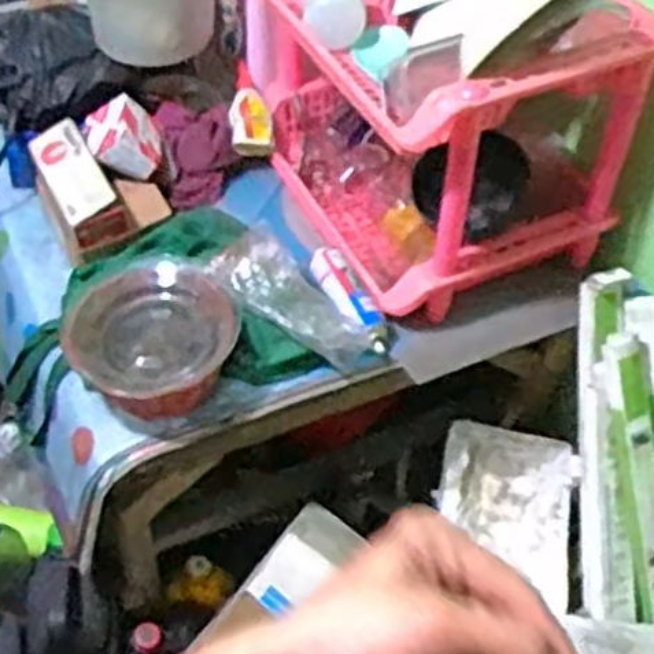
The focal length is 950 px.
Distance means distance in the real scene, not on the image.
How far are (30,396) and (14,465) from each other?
302mm

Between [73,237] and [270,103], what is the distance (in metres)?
0.383

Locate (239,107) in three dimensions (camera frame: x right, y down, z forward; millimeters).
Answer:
(-131, -323, 1382)

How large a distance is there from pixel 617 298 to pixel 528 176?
0.618ft

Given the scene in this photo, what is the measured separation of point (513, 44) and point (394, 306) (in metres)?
0.357

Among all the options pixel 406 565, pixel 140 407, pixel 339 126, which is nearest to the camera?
pixel 406 565

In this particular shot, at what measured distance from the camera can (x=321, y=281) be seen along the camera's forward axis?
122.4 centimetres

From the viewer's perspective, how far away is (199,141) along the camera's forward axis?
1.380 metres

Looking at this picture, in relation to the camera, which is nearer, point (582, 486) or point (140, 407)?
point (140, 407)

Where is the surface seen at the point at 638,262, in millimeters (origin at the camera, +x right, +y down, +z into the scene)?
(388, -83, 1244)

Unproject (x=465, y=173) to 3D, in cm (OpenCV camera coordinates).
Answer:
(15.1, -17.1, 107.0)

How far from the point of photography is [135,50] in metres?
1.284

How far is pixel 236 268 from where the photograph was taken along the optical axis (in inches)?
45.28

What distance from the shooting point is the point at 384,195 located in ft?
4.347

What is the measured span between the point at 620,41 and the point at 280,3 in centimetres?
44.0

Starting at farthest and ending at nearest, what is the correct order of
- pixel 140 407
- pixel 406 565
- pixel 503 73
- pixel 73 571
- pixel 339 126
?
pixel 339 126 → pixel 73 571 → pixel 140 407 → pixel 503 73 → pixel 406 565

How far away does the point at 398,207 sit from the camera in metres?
1.280

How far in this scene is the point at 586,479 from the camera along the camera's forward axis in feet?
4.280

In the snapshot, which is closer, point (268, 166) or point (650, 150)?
point (650, 150)

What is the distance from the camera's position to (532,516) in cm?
140.2

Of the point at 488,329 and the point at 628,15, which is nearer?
the point at 628,15

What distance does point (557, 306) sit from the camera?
4.169 feet

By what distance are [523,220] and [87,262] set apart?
0.574m
